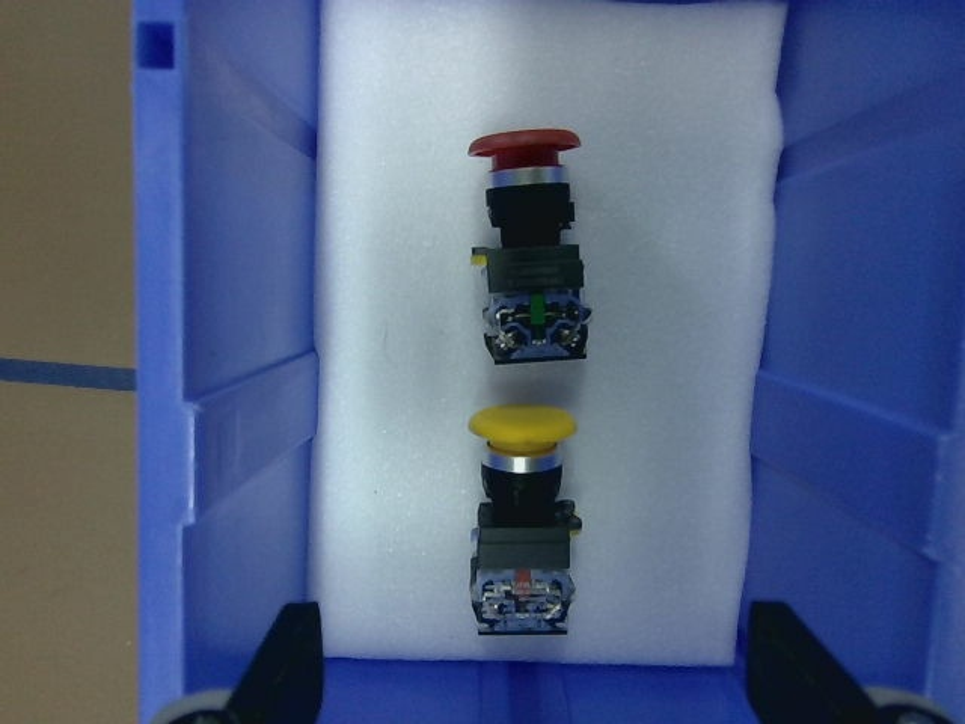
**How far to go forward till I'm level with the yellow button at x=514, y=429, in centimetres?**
about 8 cm

